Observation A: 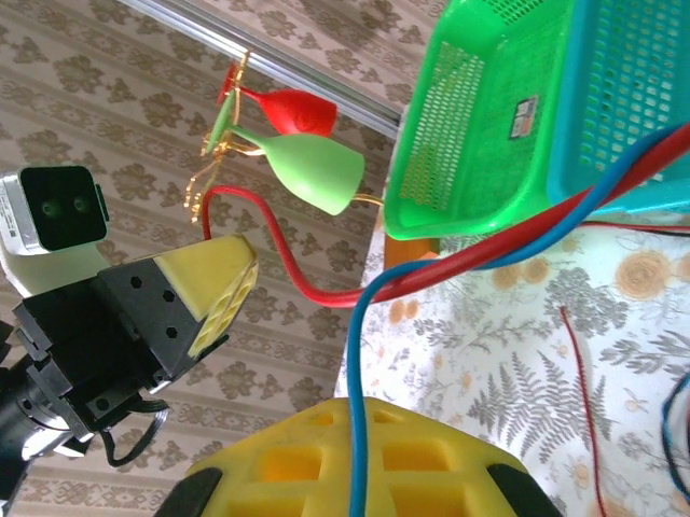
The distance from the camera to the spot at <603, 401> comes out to 0.34m.
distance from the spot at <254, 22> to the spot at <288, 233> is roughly 0.39m
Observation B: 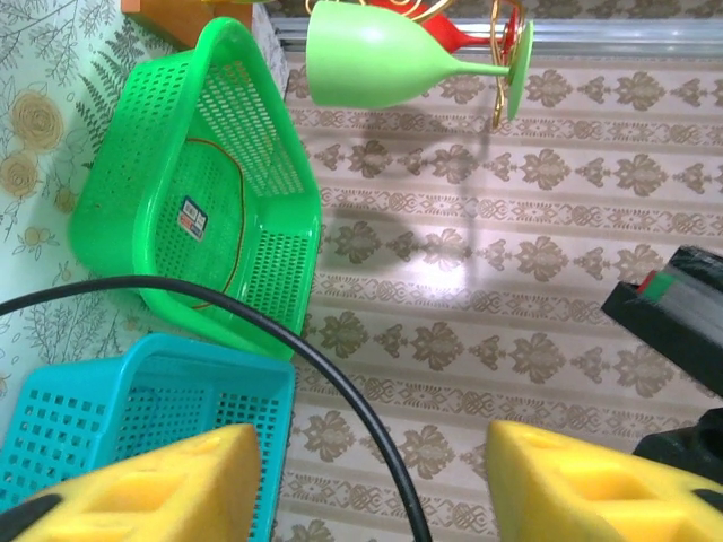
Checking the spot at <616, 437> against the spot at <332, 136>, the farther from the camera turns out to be the spot at <332, 136>.
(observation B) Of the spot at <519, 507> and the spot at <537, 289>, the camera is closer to the spot at <519, 507>.
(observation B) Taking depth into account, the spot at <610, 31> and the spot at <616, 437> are 0.59m apart.
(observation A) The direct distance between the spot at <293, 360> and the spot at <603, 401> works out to 0.57m.
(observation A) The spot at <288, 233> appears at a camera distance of 0.83m.
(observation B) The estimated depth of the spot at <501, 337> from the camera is 0.61m.
